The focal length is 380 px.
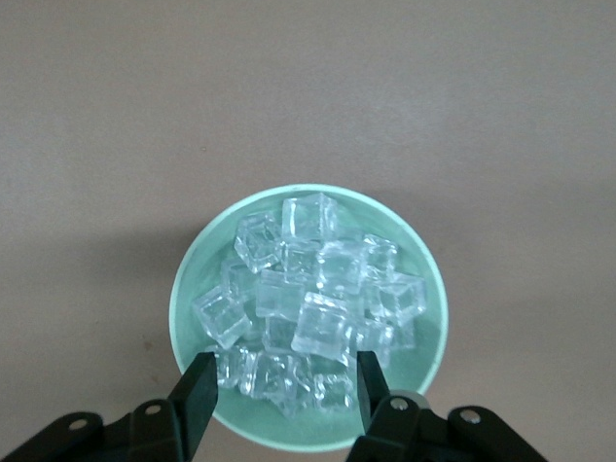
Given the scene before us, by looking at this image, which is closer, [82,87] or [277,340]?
[277,340]

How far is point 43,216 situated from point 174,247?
0.081 m

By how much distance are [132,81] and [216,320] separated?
14.6 cm

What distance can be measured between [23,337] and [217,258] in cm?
15.1

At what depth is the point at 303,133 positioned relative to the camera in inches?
8.71

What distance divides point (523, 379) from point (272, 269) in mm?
181

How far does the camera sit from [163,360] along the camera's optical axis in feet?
0.783

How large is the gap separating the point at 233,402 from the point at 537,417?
0.651ft

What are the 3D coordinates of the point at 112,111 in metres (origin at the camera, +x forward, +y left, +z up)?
(0.220, 0.114, 0.070)

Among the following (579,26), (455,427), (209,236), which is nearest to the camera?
(455,427)

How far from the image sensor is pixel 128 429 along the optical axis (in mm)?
108

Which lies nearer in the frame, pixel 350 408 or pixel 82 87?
pixel 350 408

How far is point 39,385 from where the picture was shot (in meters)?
0.240

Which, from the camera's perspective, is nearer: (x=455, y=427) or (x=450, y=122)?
(x=455, y=427)

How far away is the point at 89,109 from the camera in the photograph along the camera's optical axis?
21.9 cm

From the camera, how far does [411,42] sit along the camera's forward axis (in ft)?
0.705

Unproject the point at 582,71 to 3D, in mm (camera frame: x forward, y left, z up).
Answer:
(217, -160, 93)

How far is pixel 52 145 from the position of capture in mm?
222

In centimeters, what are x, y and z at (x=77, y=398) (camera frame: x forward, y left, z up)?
(24.1, 14.9, -10.8)

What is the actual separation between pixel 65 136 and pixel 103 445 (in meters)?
0.186

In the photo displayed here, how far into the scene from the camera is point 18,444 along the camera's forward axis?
0.245 m

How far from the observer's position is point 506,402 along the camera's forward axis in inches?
9.50

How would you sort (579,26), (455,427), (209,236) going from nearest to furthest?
(455,427)
(209,236)
(579,26)
